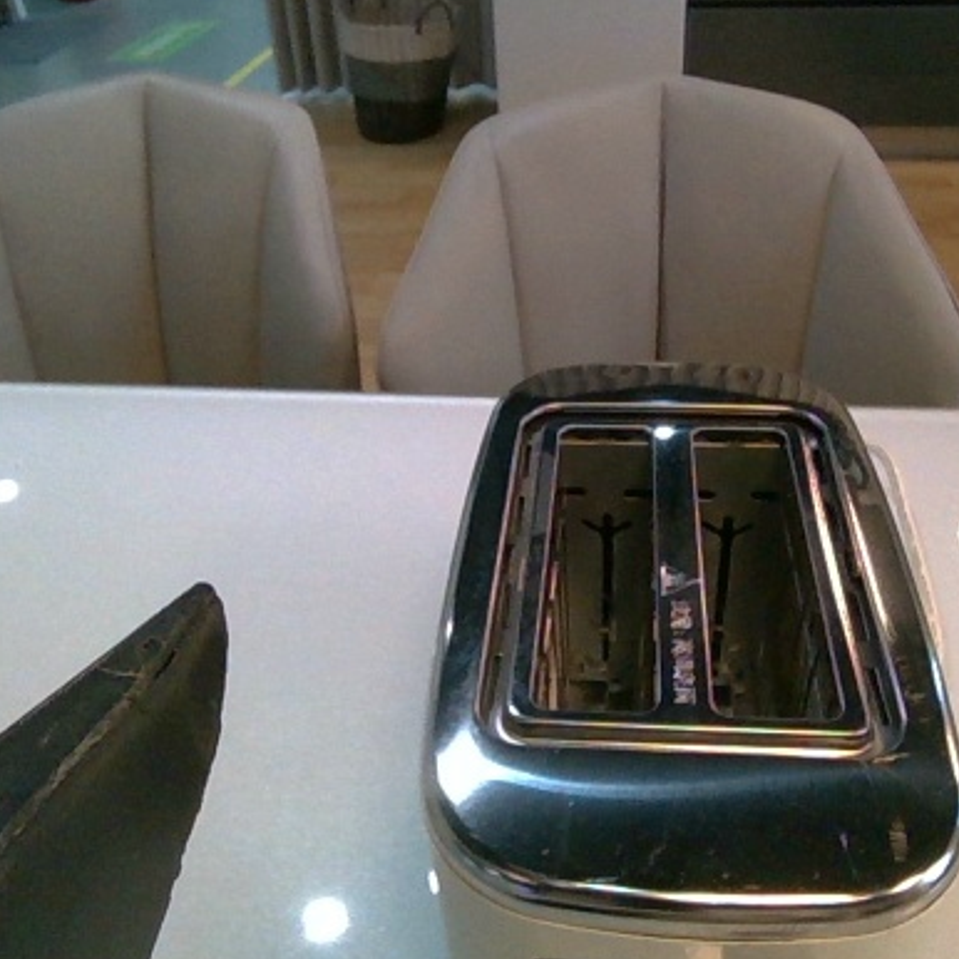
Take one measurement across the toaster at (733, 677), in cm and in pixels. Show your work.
Physical span ≈ 15.0 cm
Edges: (433, 677), (940, 677)
Span in the image = 940 - 433 = 507 px
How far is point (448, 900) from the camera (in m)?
0.270
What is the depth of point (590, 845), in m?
0.247
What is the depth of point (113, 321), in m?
0.983
